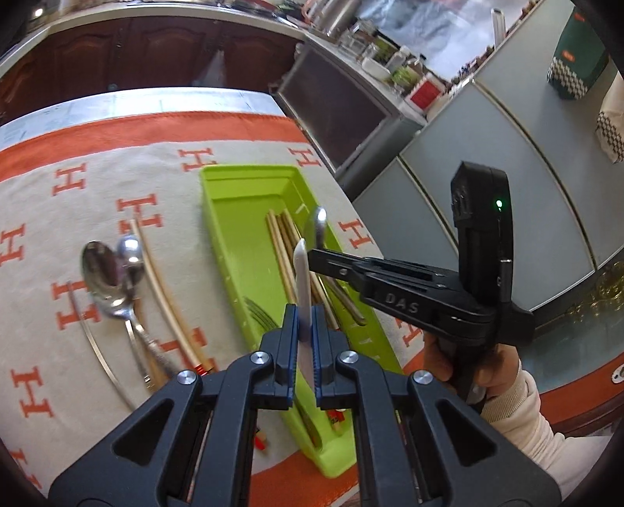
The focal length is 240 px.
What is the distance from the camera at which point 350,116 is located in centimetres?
70.6

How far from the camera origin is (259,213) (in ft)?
0.89

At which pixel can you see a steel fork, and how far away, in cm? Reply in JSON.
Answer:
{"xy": [259, 314], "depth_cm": 20.7}

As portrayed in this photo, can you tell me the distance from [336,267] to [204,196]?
0.14 m

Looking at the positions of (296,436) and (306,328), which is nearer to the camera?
(306,328)

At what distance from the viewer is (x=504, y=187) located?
0.327 ft

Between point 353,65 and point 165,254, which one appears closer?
point 165,254

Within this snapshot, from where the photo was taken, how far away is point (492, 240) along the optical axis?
0.10 meters

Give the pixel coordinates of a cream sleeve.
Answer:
(524,411)

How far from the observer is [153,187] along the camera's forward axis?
0.22 metres

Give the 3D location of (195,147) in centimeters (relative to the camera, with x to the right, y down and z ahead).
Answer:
(-14.6, -13.0, 27.6)

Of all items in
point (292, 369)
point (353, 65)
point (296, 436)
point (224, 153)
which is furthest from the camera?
point (353, 65)

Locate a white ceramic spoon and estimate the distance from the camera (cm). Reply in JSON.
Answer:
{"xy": [303, 281], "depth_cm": 10.3}

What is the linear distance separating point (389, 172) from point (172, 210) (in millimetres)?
608

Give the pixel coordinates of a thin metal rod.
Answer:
[94, 343]

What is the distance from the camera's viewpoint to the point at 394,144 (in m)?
0.66

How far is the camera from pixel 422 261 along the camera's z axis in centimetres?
61.1

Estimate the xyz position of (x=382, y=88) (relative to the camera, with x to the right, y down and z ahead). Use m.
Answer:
(0.248, -0.504, 0.625)

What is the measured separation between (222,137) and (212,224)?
0.593 feet

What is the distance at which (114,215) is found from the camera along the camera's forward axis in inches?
7.25

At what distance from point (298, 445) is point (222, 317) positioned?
138mm
